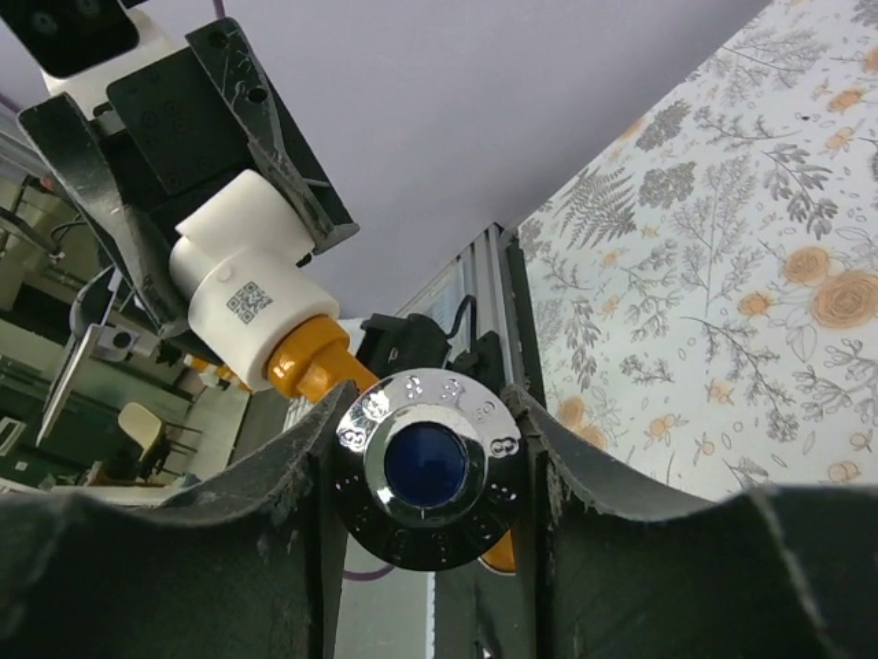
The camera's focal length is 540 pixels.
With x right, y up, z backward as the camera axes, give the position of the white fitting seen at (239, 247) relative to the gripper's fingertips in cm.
(-5.6, 4.2, -0.9)
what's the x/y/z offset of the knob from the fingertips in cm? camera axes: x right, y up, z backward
(0.1, -0.6, 4.3)
